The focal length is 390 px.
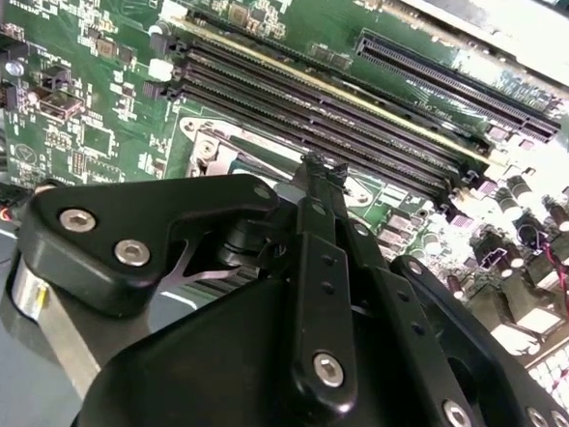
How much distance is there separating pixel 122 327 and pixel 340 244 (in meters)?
0.068

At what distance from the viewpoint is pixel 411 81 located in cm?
16.0

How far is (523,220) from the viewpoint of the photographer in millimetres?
190

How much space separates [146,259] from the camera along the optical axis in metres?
0.072

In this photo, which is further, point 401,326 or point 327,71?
point 327,71

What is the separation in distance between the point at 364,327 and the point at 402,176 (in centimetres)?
11.1

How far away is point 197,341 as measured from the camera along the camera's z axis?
2.55 inches

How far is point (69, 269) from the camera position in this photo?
6.7 cm

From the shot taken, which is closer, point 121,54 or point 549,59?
point 549,59

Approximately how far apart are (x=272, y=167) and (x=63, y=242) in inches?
5.12

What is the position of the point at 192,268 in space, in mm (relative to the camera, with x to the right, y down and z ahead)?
(-24, 14, 102)

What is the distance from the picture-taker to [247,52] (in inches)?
5.13

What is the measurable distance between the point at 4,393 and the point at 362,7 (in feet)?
0.778

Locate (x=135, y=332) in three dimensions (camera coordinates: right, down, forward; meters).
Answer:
(-0.027, 0.022, 0.071)

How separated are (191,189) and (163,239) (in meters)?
0.022

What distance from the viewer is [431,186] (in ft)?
0.605

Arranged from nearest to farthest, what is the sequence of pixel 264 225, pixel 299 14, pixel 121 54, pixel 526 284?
pixel 264 225 → pixel 299 14 → pixel 121 54 → pixel 526 284

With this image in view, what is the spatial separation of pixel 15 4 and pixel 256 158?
12.5 cm

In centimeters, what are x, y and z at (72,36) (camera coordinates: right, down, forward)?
(-9.5, -8.0, 17.0)

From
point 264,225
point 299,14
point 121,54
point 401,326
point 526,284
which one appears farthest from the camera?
point 526,284

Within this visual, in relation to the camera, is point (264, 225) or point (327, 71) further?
point (327, 71)

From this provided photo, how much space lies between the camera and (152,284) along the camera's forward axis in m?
0.070

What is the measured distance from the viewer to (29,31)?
0.564ft
